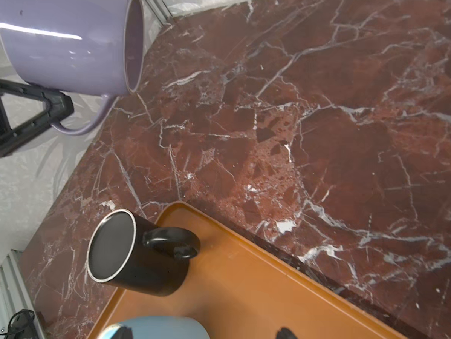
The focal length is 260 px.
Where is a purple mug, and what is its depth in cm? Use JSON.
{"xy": [66, 35], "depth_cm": 18.3}
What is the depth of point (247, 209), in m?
0.324
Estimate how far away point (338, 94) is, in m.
0.318
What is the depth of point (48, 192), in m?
0.681
